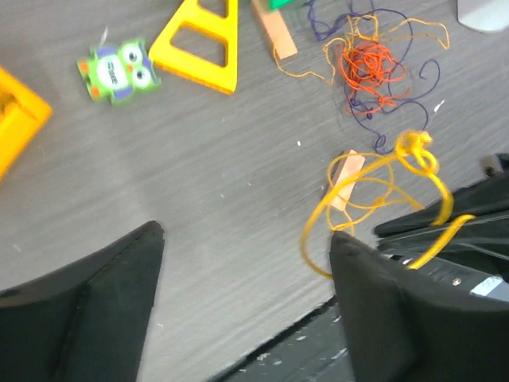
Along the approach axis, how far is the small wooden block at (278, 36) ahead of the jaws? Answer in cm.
~31.1 centimetres

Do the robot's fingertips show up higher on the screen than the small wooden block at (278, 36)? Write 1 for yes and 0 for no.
0

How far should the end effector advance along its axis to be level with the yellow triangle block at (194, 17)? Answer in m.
~0.292 metres

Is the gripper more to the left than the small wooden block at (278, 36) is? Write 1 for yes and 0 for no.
1

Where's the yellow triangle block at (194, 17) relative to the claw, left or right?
left

